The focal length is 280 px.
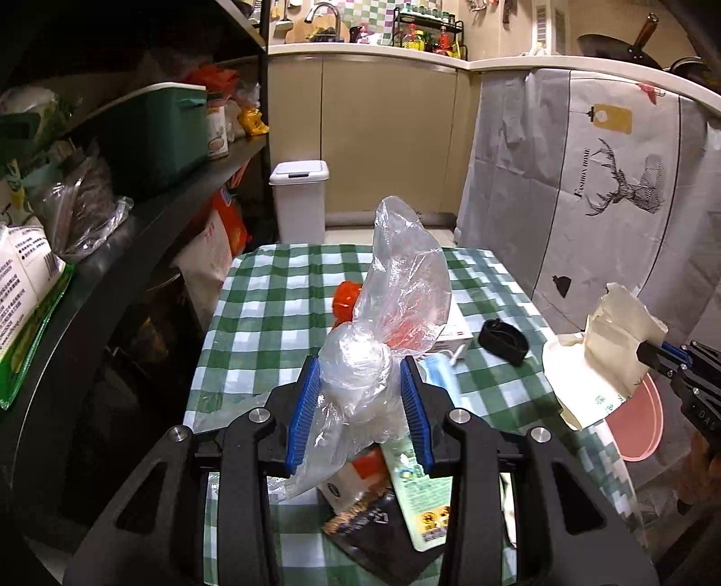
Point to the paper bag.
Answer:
(618,334)

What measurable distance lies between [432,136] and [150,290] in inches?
44.41

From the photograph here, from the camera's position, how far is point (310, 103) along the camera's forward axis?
2.827ft

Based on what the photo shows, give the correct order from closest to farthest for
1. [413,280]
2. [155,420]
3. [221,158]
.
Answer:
[413,280] < [155,420] < [221,158]

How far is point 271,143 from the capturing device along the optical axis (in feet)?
3.020

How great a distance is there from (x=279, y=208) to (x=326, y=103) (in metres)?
0.461

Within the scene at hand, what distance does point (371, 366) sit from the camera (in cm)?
11.6

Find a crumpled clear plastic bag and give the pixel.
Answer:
(401,271)

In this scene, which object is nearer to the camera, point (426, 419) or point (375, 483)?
point (426, 419)

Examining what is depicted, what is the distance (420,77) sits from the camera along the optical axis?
838 mm

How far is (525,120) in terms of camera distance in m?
0.603

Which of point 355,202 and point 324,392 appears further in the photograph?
point 355,202

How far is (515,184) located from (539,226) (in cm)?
17.6

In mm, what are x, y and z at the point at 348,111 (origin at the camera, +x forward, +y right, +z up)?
(907, -50, 705)

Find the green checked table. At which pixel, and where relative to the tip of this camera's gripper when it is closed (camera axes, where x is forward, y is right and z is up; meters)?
[271,289], offset (0.259, -0.131, 0.041)

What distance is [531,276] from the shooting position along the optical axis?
2.355 feet

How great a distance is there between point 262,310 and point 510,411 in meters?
0.329

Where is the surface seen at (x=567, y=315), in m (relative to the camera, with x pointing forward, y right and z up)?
(0.580, 0.541, -0.057)

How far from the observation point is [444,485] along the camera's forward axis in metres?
0.162

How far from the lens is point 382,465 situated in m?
0.182
